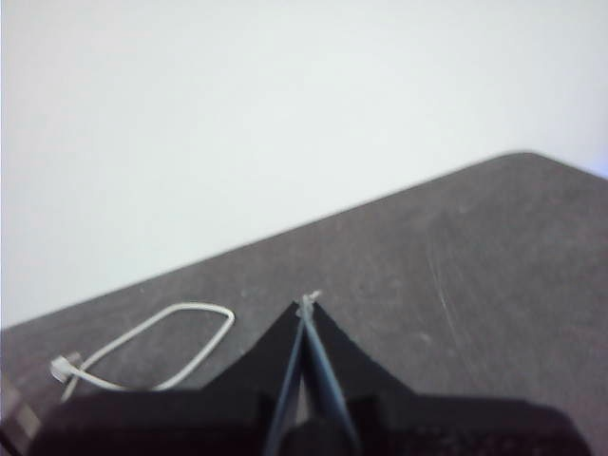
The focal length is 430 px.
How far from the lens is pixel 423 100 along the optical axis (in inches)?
29.55

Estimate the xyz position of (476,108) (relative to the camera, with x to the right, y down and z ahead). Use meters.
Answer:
(0.294, -0.210, 0.767)

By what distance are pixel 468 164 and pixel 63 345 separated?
77.1 centimetres

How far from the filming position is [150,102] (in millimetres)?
703

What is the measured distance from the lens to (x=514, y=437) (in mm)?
54

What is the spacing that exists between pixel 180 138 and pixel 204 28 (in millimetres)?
180

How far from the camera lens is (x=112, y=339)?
653 mm

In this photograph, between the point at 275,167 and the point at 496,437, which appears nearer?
the point at 496,437

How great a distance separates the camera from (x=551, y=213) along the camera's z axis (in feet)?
1.859

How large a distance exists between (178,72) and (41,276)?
0.469 meters

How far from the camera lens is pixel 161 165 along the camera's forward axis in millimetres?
748

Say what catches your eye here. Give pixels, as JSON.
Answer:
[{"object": "thin white cable", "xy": [138, 330]}]

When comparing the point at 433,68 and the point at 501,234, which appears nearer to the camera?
the point at 501,234

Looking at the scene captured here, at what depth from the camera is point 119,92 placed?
69.2 centimetres

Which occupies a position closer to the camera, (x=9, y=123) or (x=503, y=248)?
(x=503, y=248)

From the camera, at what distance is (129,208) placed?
774 millimetres

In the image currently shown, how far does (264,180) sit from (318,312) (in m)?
0.671

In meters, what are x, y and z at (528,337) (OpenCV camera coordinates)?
(0.197, 0.101, 0.392)
